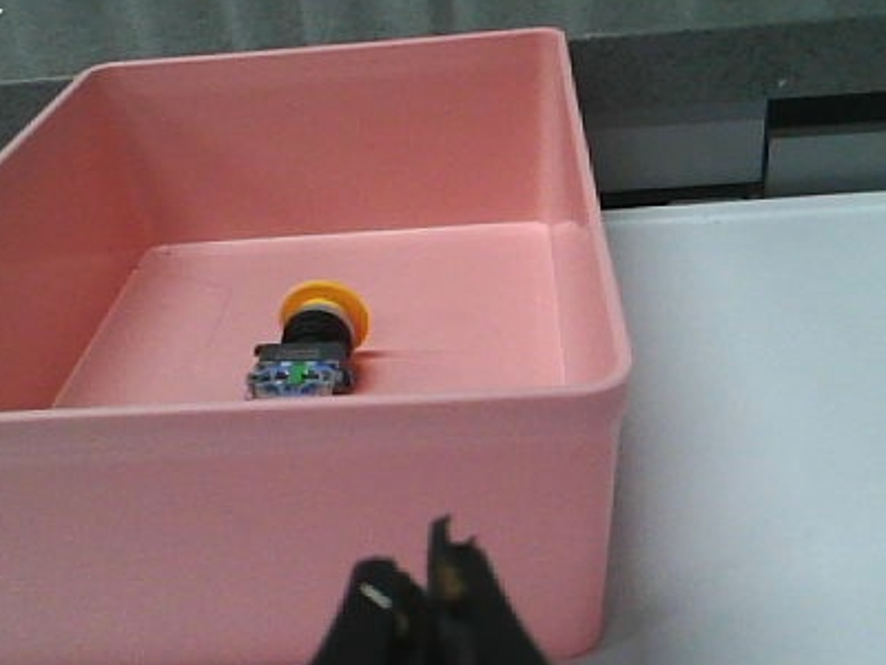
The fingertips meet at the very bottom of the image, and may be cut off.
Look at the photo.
Query: How far is the pink bin at column 18, row 444 displaced sideways from the gripper fingers?
Result: Left 103 mm.
Query: Distance the end effector must still advance to draw level with the pink bin at column 18, row 444?
Result: Roughly 156 mm.
